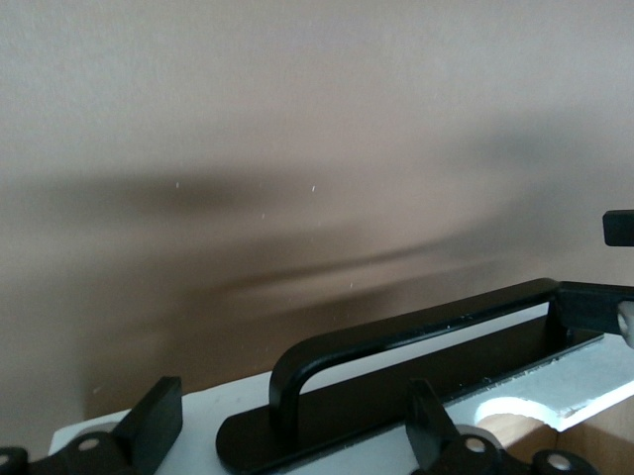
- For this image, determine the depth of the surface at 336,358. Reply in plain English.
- Roughly 0.148m from the viewpoint.
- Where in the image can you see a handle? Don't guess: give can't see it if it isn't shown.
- 396,341
